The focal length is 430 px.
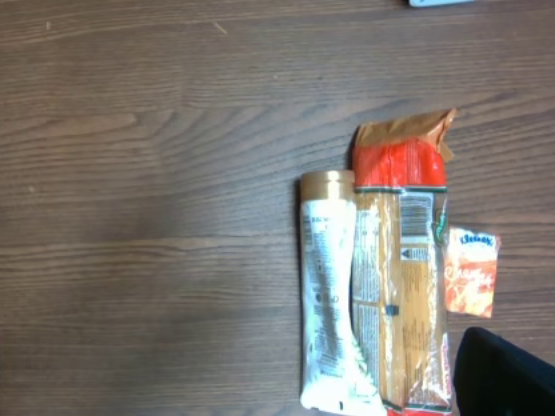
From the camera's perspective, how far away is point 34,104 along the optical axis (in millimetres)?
397

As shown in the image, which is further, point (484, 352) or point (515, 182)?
point (515, 182)

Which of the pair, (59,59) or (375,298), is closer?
(375,298)

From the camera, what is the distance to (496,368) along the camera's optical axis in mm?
83

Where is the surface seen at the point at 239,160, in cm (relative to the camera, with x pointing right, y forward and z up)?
(-3.8, 41.7, 4.6)

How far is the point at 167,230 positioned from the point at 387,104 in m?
0.247

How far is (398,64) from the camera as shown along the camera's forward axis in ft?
1.456

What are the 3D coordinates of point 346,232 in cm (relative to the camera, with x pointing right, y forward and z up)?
(5.7, 38.0, -2.1)

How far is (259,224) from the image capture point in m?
0.415

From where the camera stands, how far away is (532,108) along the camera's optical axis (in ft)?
1.500

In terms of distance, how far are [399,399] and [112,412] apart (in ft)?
0.832

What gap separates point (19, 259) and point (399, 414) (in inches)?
14.34

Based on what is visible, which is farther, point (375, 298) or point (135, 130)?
point (135, 130)

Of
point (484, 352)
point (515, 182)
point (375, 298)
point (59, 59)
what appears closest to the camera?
point (484, 352)

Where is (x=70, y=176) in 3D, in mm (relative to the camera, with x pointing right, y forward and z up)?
(-201, 396, 30)

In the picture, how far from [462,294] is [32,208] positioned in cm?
40.1

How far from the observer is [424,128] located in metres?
0.389

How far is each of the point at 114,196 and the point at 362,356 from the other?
264mm

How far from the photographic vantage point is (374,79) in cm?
44.0

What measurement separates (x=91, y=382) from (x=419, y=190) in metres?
0.340

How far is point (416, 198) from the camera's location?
0.379 meters

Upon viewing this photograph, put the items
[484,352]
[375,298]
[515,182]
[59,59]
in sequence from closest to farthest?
[484,352] < [375,298] < [59,59] < [515,182]

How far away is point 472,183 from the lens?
1.457 feet
